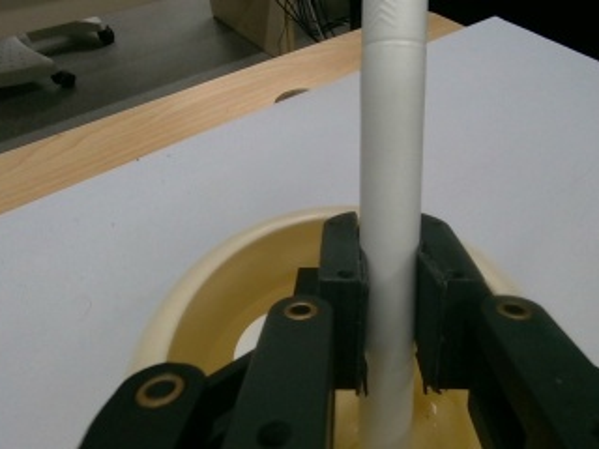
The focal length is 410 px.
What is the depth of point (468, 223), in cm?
24.6
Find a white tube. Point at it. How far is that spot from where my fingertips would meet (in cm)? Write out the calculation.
Where the fingertips would meet: at (373, 251), depth ~ 11.4 cm
White tube: at (394, 141), depth ~ 8.1 cm
Ahead = object depth - fingertip depth = 8.1 - 11.4 = -3.3 cm
Right of the fingertips ~ 0.1 cm
Down from the fingertips ~ -2.4 cm
Distance = sqrt(ahead**2 + right**2 + down**2) = sqrt((-3.3)**2 + 0.1**2 + (-2.4)**2) = 4.1 cm
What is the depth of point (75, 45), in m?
1.667
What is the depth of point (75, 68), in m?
1.556
